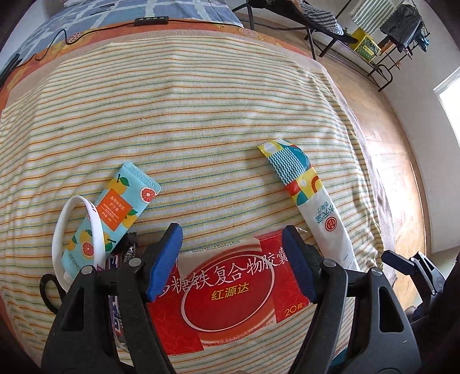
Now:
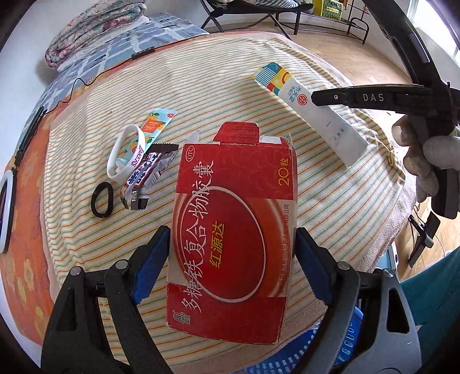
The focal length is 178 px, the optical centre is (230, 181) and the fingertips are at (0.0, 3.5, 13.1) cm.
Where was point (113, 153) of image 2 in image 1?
[55, 240]
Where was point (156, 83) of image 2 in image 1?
[143, 95]
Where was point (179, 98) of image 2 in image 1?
[171, 154]
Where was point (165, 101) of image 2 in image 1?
[146, 148]
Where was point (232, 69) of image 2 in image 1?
[265, 115]
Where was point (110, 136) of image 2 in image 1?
[54, 187]
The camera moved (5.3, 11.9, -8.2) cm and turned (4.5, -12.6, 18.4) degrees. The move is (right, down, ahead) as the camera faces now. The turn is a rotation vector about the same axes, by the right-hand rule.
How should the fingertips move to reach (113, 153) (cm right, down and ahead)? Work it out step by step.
Same point in image 1: (55, 240)
Lens distortion: too large to triangulate
Depth ≈ 18.3 cm
Right of the camera ≈ -14.5 cm
Down from the camera ≈ -3.5 cm
From the fingertips = (right, down, depth) - fingertips = (-14.5, -3.5, 18.3) - (0.0, 3.5, 13.1) = (-14.5, -7.0, 5.2) cm
Between the fingers? no
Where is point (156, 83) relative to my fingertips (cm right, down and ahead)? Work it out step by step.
Same point in image 1: (143, 95)
Lens distortion: too large to triangulate
Depth ≈ 24.7 cm
Right of the camera ≈ -12.5 cm
Down from the camera ≈ -16.5 cm
From the fingertips = (right, down, depth) - fingertips = (-12.5, -16.5, 24.7) - (0.0, 3.5, 13.1) = (-12.5, -20.0, 11.6) cm
Between the fingers? no
